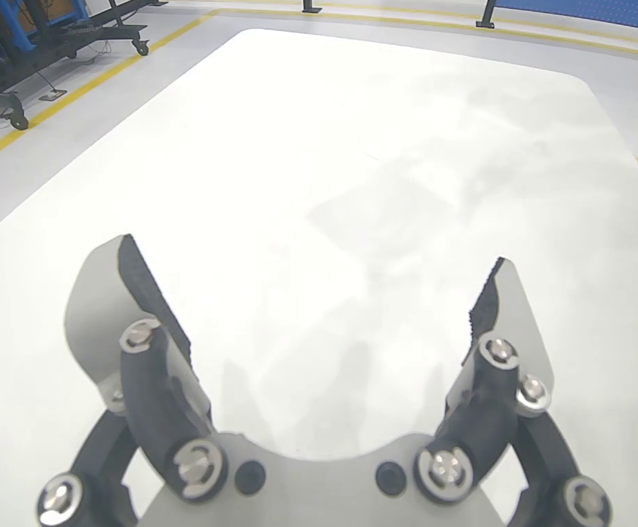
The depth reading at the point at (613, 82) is 5.9 feet.
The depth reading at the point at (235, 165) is 1.1 feet.
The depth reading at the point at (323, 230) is 0.9 feet.
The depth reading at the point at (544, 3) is 7.3 feet.
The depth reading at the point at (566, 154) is 1.2 feet.
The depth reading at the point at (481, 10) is 7.7 feet.
